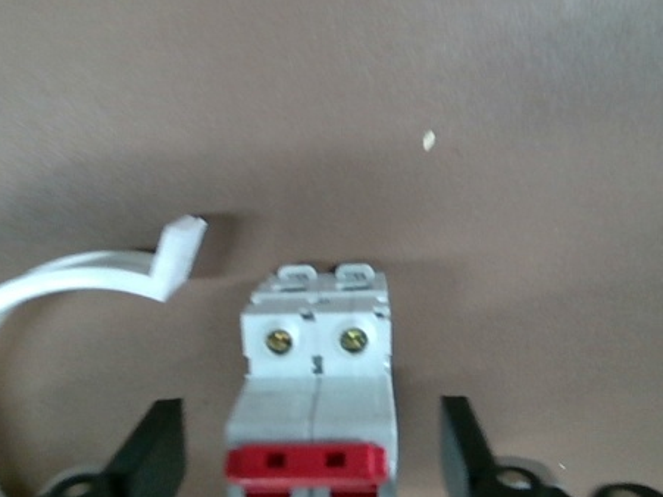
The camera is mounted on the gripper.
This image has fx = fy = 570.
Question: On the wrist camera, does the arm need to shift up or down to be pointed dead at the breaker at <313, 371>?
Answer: up

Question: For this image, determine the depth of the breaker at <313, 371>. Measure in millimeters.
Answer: 136mm

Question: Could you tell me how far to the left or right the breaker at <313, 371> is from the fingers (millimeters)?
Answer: right 2mm

